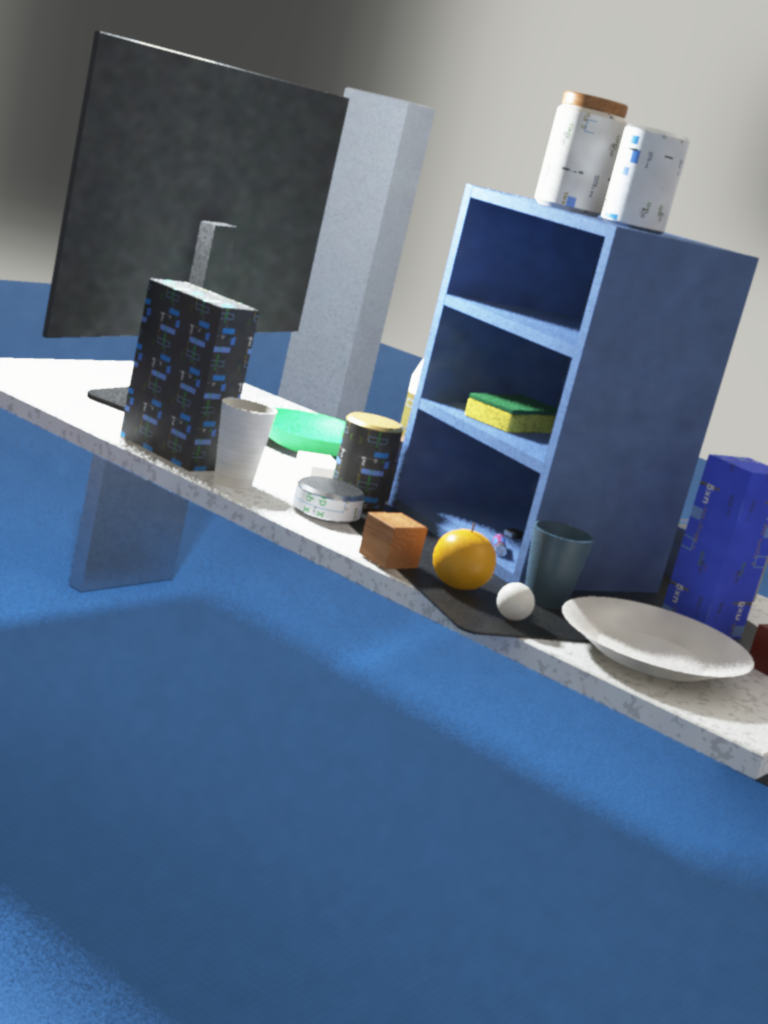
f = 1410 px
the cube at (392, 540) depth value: 156cm
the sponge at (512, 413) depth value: 170cm
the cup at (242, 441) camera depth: 173cm
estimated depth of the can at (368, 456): 176cm
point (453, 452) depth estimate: 186cm
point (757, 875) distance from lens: 248cm
